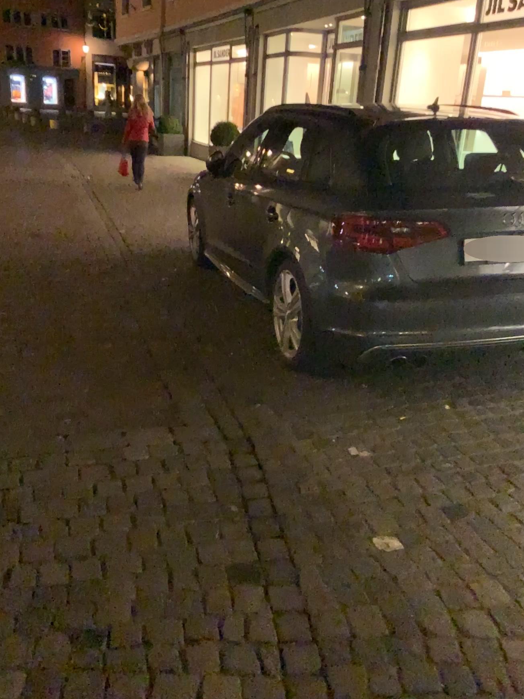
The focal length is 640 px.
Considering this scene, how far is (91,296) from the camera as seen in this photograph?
4735mm

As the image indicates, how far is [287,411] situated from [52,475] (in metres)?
1.14

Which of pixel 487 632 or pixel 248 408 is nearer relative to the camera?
pixel 487 632

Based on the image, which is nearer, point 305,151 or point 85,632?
point 85,632

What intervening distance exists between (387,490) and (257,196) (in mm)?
2142

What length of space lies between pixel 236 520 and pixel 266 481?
28 centimetres

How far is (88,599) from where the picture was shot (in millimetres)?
1838

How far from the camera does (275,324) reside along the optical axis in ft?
12.5

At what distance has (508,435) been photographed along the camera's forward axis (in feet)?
9.50

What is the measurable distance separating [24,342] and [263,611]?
2.48 meters

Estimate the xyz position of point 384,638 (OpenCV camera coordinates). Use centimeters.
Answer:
(34, 80, 177)

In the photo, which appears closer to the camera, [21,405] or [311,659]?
[311,659]

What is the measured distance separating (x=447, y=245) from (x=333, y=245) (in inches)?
20.6

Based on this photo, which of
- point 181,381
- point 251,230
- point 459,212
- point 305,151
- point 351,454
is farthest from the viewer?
point 251,230

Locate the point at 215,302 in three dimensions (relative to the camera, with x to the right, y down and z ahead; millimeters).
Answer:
(-350, -348, 4794)

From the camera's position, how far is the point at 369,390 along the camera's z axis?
3.33m

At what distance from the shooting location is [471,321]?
2.98 m

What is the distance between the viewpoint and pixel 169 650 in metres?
1.69

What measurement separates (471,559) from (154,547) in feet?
3.39

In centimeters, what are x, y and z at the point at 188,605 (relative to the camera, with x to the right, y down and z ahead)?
(-21, 74, 185)

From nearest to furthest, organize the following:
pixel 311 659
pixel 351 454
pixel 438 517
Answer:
pixel 311 659
pixel 438 517
pixel 351 454

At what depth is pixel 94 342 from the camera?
3.82m

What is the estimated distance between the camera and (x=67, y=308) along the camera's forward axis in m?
4.41
